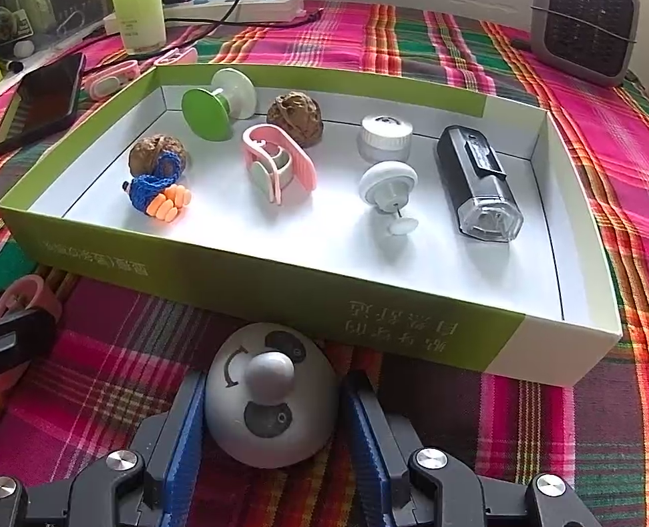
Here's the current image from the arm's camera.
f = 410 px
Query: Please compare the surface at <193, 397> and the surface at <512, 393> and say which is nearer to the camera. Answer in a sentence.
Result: Of the surface at <193, 397> and the surface at <512, 393>, the shallower in depth is the surface at <193, 397>.
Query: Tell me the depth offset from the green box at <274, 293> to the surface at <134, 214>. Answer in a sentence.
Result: The extra depth of the surface at <134, 214> over the green box at <274, 293> is 2.1 in.
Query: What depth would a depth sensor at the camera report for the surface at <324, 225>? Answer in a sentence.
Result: In this image, the depth of the surface at <324, 225> is roughly 7.0 in.
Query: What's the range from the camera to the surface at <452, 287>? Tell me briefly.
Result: The depth of the surface at <452, 287> is 6.2 in.
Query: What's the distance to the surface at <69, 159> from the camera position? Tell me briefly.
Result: The depth of the surface at <69, 159> is 6.9 in.
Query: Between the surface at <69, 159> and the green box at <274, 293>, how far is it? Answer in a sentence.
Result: The direct distance between the green box at <274, 293> and the surface at <69, 159> works out to 5.4 in.
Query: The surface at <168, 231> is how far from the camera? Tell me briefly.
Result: The depth of the surface at <168, 231> is 6.9 in.
